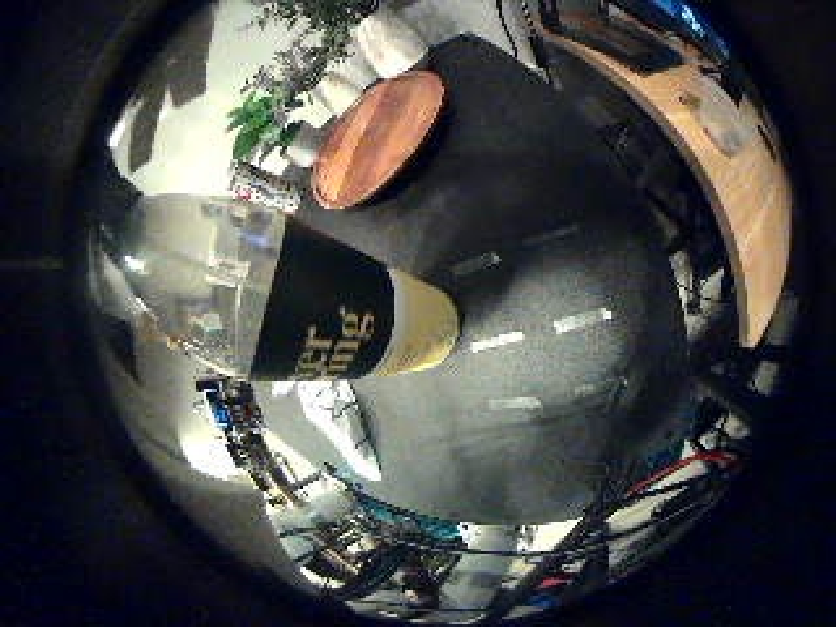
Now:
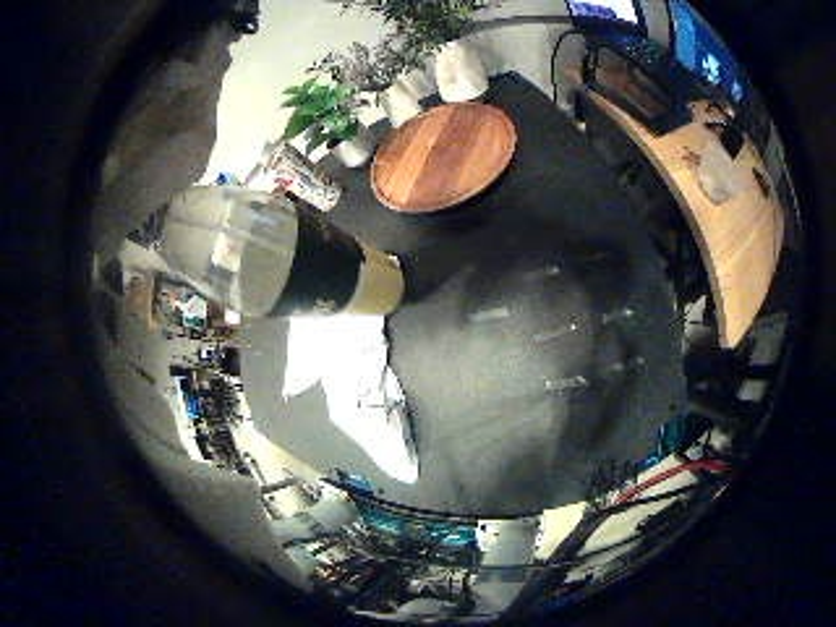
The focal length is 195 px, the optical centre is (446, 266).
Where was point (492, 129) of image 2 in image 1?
[419, 95]
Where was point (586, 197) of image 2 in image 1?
[541, 151]
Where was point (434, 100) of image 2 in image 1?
[381, 80]
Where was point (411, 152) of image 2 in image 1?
[346, 142]
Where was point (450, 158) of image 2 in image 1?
[378, 138]
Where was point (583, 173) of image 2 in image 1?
[538, 122]
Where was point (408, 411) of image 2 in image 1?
[364, 412]
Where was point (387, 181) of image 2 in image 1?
[325, 178]
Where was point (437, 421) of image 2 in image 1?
[388, 425]
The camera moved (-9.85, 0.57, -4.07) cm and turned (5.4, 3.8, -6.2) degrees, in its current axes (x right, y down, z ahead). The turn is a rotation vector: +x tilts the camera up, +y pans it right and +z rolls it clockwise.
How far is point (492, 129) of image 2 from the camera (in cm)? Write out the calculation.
Same point in image 1: (419, 95)
Lens distortion: too large to triangulate
Depth by eye ~ 27.0 cm
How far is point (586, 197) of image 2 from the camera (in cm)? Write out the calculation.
Same point in image 1: (541, 151)
Lens distortion: too large to triangulate
Depth by eye ~ 22.8 cm
